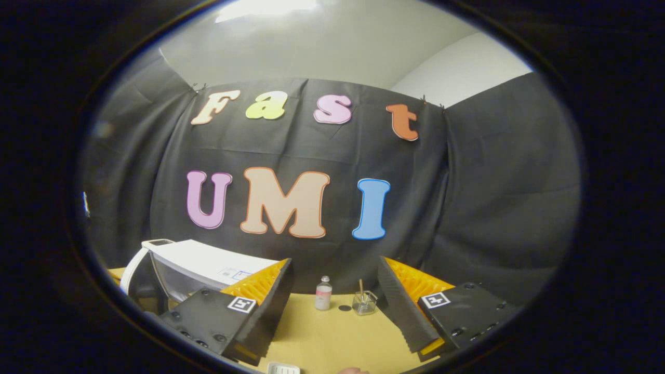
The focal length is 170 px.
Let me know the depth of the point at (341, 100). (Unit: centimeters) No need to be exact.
76
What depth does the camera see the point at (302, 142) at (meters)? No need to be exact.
0.71
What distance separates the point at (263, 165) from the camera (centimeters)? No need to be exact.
68
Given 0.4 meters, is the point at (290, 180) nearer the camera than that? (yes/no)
no
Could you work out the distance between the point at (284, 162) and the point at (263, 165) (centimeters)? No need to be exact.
10
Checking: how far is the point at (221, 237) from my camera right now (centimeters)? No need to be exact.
61
